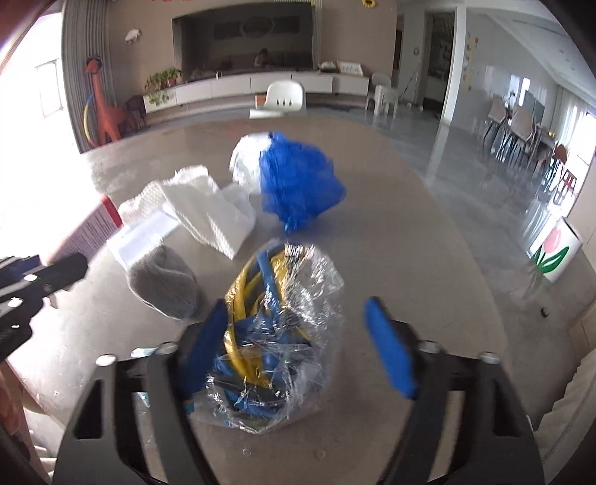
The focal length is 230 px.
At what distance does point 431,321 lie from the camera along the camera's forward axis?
0.150 meters

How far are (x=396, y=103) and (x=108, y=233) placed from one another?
3.028m

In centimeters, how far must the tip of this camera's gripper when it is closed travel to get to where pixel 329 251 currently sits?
8.2

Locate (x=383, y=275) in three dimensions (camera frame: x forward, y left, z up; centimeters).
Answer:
(18.2, -7.1, -2.6)

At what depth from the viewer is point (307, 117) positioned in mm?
517

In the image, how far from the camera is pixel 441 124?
2.574m

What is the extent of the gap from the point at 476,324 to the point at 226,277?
0.217m

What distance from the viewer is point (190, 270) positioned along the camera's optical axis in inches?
6.18

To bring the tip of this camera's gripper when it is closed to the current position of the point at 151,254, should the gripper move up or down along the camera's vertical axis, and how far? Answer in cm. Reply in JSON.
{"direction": "up", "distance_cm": 3.0}

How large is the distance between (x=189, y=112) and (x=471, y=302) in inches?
118.38

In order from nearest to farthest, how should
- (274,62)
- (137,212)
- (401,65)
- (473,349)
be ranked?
(473,349) < (137,212) < (274,62) < (401,65)

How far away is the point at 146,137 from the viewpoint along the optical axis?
47.7cm

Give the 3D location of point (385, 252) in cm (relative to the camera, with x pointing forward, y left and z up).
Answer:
(20.1, -8.0, -0.7)

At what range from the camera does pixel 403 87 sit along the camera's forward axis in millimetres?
3185

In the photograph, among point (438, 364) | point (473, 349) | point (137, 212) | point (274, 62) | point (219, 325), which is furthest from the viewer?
point (274, 62)

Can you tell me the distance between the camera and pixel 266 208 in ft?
0.674

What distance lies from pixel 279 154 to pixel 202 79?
2727 mm

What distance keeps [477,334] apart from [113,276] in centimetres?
33.4

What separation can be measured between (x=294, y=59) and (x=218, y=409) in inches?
111.25

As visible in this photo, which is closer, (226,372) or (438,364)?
(438,364)

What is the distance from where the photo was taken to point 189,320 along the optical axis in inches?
5.82

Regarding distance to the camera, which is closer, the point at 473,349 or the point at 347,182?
the point at 473,349

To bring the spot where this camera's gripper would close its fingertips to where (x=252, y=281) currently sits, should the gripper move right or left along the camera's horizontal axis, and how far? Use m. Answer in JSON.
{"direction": "left", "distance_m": 0.029}

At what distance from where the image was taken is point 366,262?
193 mm

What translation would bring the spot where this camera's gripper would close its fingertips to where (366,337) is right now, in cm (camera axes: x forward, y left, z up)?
(1.5, -4.6, -2.7)

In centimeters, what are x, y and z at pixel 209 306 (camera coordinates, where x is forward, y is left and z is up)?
(15.8, 6.6, -4.6)
